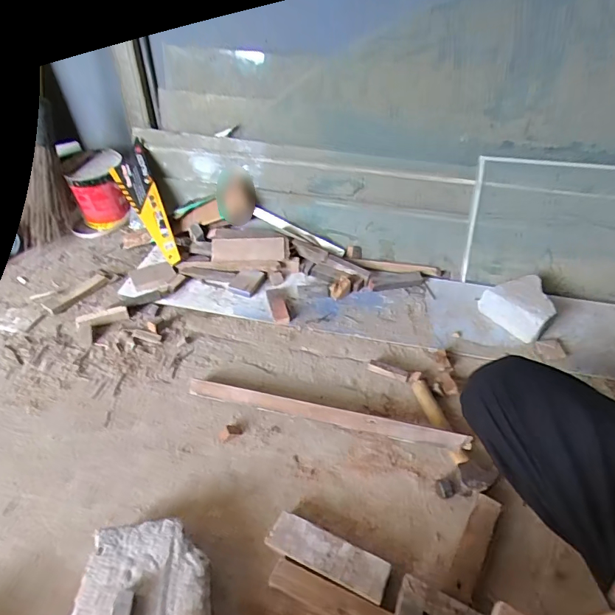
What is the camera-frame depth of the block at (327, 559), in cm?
63.2
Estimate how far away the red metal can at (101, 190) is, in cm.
116.9
